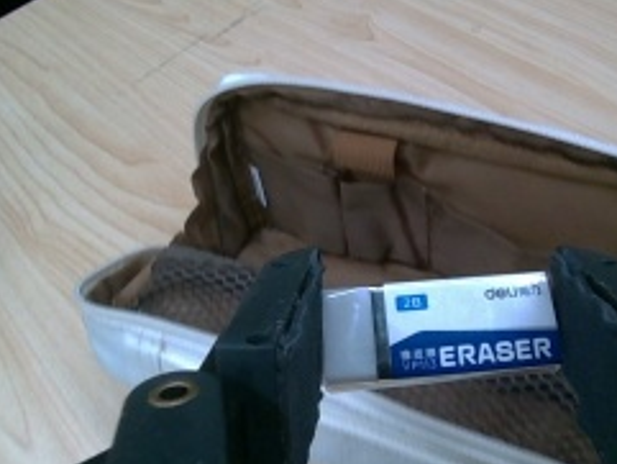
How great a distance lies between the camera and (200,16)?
0.420 m

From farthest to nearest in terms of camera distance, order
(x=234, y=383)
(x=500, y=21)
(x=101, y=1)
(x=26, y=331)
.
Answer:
(x=101, y=1), (x=500, y=21), (x=26, y=331), (x=234, y=383)

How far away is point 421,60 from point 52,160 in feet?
0.768

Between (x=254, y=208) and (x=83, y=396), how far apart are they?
0.115 meters

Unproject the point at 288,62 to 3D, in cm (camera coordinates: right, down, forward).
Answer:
(-1.2, -11.0, 37.3)

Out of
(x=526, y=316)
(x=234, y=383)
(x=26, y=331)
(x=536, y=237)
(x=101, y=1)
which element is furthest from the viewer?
(x=101, y=1)

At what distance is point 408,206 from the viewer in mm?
223

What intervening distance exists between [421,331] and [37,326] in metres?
0.253

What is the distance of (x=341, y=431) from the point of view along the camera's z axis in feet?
0.503

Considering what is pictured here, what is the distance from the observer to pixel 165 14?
430mm

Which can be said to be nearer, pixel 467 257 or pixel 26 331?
pixel 467 257

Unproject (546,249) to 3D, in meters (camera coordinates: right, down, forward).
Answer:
(0.087, 0.006, 0.193)

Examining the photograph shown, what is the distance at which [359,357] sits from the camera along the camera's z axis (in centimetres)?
9.5

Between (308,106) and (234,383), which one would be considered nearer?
(234,383)

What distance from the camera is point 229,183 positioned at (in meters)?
0.256

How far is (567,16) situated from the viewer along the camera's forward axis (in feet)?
1.146

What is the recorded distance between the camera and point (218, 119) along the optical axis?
23.2 centimetres

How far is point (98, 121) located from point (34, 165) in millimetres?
45

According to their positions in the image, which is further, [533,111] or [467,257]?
[533,111]

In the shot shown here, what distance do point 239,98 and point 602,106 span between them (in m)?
0.211

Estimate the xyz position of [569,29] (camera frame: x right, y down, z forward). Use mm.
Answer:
(168, -131, 342)

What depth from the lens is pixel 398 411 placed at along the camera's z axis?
5.77 inches

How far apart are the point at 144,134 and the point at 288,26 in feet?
0.405
